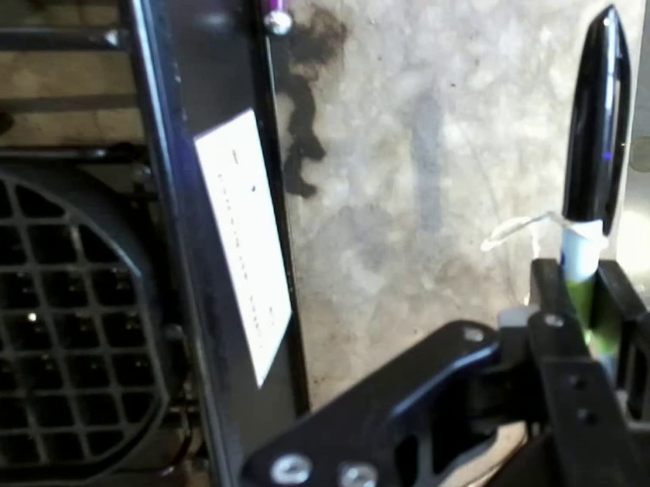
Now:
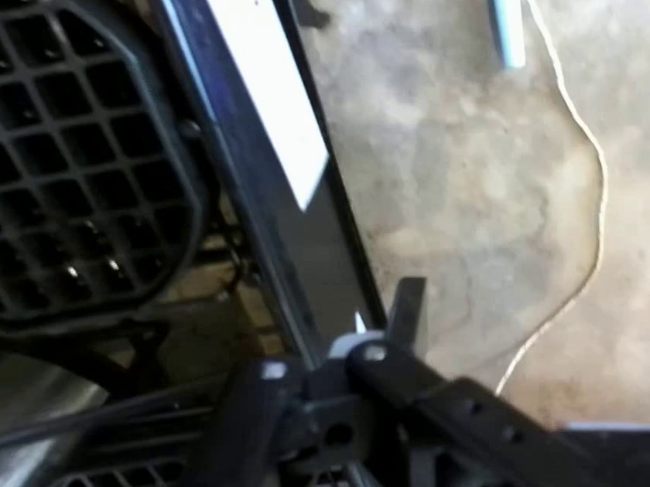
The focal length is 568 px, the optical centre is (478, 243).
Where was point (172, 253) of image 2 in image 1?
[130, 432]
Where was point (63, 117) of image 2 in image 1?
[58, 305]
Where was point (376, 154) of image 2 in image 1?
[336, 310]
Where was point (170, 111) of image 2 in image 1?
[159, 316]
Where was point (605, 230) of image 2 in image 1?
hidden
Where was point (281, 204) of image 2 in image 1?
[242, 389]
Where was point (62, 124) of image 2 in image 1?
[56, 311]
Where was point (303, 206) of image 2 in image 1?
[261, 381]
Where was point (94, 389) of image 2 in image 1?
out of view
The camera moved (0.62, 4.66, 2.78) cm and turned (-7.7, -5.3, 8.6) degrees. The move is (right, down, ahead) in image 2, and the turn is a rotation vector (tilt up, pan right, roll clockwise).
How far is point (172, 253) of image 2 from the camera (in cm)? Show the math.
Match in image 1: (130, 432)
Lens distortion: small
With the camera's turn undone = (130, 432) rotated by (7.7, 5.3, -8.6) degrees = (233, 385)
Disparity in y = 385 - 253 = 132 px
Pixels from centre = 385 - 243 = 142 px
Depth = (focal length · move down - pixels from centre · move ahead) / disparity = (568 · 4.66 - 142 · 2.78) / 132 = (2646.88 - 394.76) / 132 = 2252.12 / 132 = 17.1 cm
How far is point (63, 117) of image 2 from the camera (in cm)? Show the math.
Match in image 1: (58, 305)
Lens distortion: small
With the camera's turn undone = (58, 305) rotated by (7.7, 5.3, -8.6) degrees = (146, 281)
Disparity in y = 281 - 117 = 164 px
Pixels from centre = 281 - 243 = 38 px
Depth = (focal length · move down - pixels from centre · move ahead) / disparity = (568 · 4.66 - 38 · 2.78) / 164 = (2646.88 - 105.64) / 164 = 2541.24 / 164 = 15.5 cm
